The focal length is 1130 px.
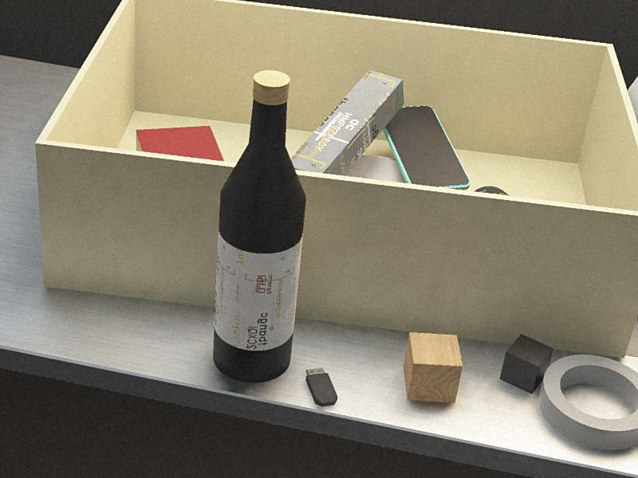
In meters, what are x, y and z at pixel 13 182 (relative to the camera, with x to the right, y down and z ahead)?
(-0.358, -0.067, 1.329)

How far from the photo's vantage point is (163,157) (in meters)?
1.07

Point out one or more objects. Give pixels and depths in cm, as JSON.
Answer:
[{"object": "plug", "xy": [320, 387], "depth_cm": 106.6}, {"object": "cube", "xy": [525, 363], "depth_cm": 108.4}]

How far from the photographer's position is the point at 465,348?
3.759 ft

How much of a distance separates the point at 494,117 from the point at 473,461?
21.69 inches

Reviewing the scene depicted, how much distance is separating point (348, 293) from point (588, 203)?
0.40 metres

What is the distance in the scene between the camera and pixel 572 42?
138.8cm

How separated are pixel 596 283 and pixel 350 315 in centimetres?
24.6

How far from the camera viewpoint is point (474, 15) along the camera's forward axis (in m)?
1.66

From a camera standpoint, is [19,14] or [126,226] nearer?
[126,226]

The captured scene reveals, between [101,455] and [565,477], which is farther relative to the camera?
[101,455]

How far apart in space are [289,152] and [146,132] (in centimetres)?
18.9

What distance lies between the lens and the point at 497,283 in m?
1.12

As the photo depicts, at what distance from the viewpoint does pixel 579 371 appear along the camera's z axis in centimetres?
110.6

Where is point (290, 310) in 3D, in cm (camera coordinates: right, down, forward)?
(-2.6, 6.6, 104.9)

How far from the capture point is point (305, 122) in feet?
4.86

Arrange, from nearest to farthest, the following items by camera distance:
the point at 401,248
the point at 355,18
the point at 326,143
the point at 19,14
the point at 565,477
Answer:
the point at 565,477 → the point at 401,248 → the point at 326,143 → the point at 355,18 → the point at 19,14

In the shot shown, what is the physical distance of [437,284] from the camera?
112.5 cm
